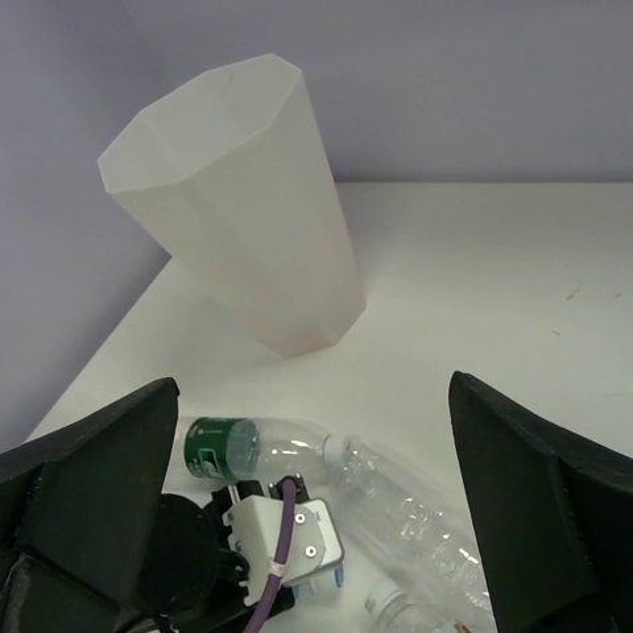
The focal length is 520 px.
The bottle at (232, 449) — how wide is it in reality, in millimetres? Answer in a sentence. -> To fit around the bottle at (232, 449), the fingers should spread 62 mm.
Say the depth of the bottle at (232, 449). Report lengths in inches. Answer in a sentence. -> The camera is separated from the bottle at (232, 449) by 20.4 in.
